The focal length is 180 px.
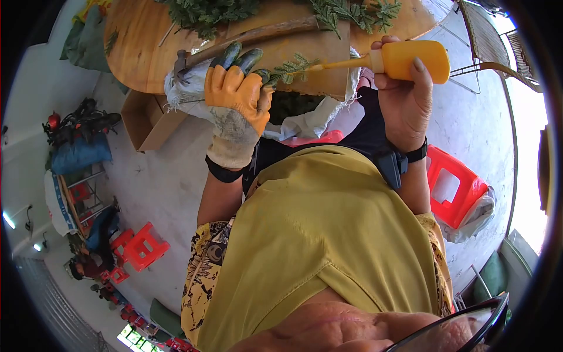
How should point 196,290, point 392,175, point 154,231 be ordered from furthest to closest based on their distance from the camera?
point 154,231
point 392,175
point 196,290

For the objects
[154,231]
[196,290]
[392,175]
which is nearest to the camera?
[196,290]

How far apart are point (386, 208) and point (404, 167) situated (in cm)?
6.5

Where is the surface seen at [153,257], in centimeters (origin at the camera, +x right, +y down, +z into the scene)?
(-143.8, 102.9, 157.6)

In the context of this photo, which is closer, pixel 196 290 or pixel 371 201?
pixel 196 290

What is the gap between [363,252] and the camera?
17.4cm

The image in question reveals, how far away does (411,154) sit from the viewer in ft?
0.665

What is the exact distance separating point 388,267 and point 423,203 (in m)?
0.160

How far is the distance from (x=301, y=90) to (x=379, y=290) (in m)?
0.298

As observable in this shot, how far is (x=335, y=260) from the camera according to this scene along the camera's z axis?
0.169m

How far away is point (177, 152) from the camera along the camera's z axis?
52.63 inches

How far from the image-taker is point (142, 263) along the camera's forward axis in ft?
4.346

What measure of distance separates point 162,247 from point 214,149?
209.9cm

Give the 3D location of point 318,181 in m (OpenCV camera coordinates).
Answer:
(0.069, 0.019, 0.286)

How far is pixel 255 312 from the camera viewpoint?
148 millimetres

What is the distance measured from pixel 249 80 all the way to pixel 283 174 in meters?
0.179

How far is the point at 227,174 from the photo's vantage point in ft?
0.927

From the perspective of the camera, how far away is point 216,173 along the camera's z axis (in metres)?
0.286

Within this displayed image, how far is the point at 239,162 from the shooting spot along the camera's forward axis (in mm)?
269

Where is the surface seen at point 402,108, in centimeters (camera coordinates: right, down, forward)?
(16.1, -7.8, 17.9)

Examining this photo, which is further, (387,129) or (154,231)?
(154,231)

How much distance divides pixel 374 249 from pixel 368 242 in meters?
0.013
